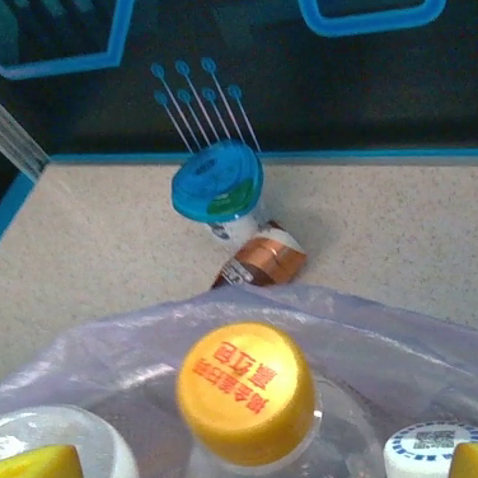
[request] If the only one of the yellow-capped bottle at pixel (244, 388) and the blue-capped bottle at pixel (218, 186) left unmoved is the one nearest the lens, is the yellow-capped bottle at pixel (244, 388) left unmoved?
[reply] yes
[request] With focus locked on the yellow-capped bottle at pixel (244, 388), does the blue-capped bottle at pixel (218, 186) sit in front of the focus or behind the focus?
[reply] behind the focus
